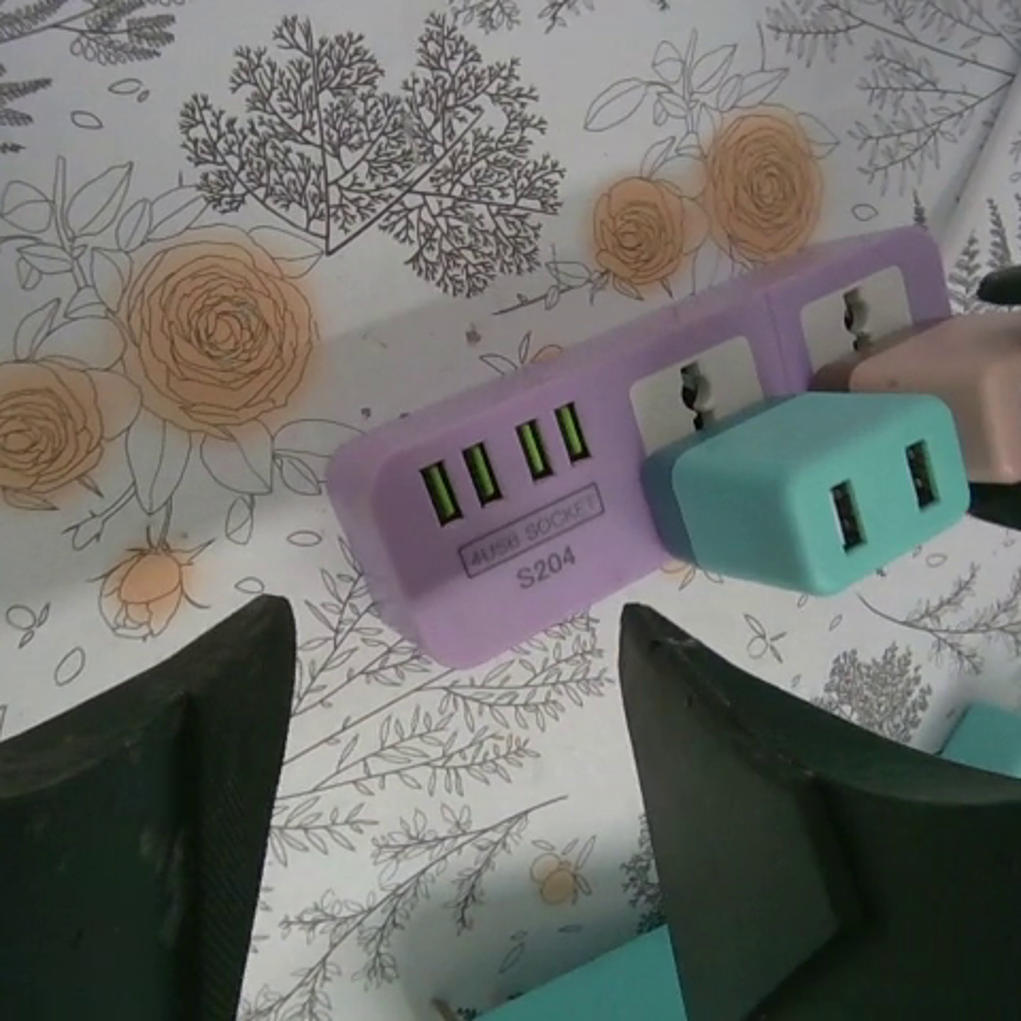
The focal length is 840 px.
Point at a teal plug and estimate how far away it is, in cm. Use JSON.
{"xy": [802, 494], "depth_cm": 14.0}
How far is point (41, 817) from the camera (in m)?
0.062
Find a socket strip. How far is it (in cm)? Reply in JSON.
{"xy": [490, 509], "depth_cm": 16.9}
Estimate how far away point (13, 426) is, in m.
0.162
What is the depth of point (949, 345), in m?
0.172
